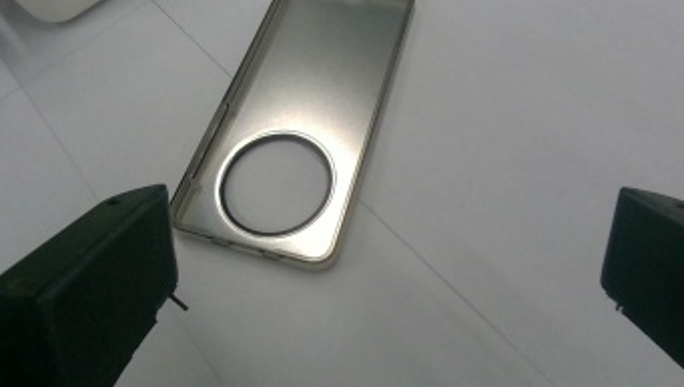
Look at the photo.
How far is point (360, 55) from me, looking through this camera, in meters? 0.232 m
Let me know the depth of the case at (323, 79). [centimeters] 22.9 cm
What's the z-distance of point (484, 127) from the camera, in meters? 0.206 m
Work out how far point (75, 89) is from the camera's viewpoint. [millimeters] 249 mm
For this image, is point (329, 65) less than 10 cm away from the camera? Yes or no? no
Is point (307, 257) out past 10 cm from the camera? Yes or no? yes
